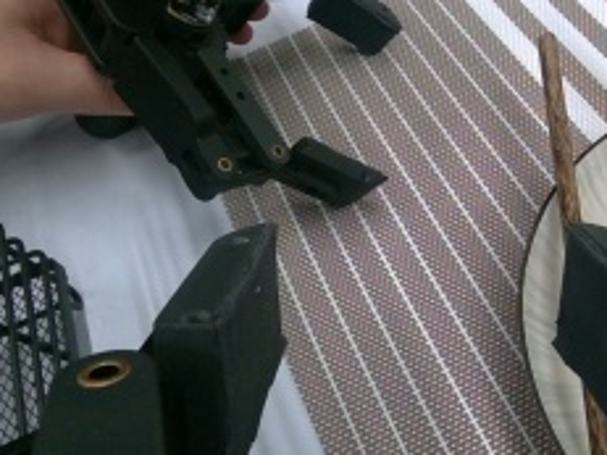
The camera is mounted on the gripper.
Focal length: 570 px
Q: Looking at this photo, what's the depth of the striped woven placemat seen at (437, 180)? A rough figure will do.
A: 24 centimetres
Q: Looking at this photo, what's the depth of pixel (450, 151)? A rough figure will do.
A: 24 centimetres
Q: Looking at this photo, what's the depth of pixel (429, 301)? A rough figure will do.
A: 21 centimetres
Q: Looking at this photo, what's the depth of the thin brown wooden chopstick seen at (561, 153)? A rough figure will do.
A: 19 centimetres
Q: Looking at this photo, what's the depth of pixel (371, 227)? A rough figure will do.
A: 24 centimetres
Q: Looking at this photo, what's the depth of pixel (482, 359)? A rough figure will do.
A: 20 centimetres
